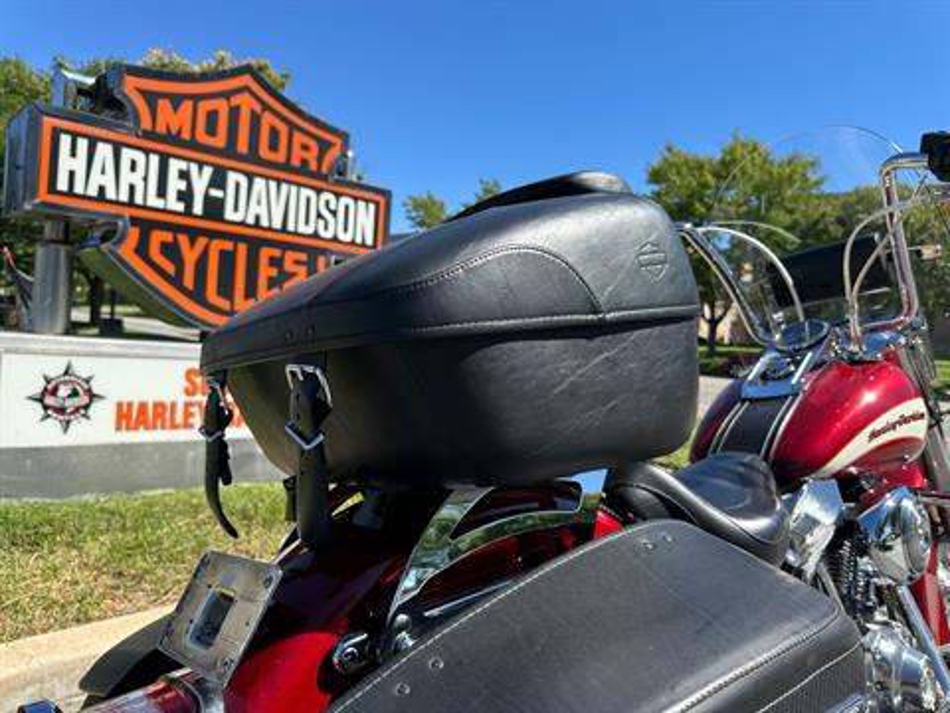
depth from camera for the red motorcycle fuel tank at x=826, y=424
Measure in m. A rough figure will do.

2.03 meters

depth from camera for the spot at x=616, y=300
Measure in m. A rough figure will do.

1.45 meters

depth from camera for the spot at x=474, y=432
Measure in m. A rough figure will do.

1.41 meters

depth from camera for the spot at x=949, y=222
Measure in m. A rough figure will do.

2.26 meters

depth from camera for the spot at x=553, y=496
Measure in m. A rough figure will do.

1.58 meters

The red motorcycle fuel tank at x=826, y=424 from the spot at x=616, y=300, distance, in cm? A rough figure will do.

74 centimeters

